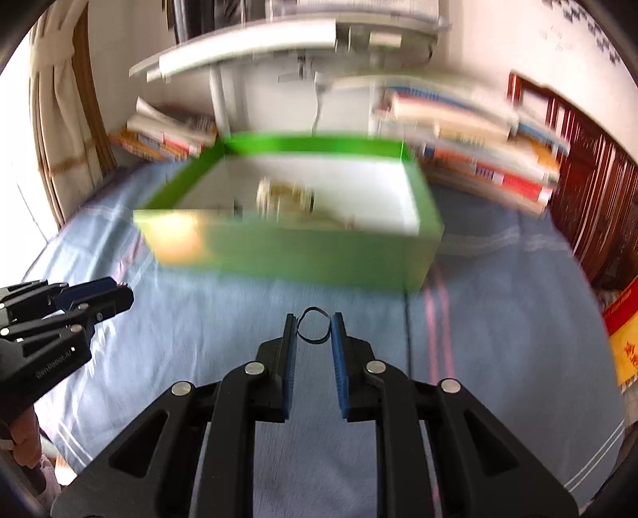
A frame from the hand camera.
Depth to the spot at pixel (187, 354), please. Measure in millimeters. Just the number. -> 171
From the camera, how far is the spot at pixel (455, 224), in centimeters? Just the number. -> 26.6
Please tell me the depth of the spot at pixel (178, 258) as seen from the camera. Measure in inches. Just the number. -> 8.9
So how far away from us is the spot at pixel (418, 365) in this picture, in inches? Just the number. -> 6.3
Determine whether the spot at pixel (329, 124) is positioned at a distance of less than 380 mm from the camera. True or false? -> False
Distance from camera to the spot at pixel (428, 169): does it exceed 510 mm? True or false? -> False
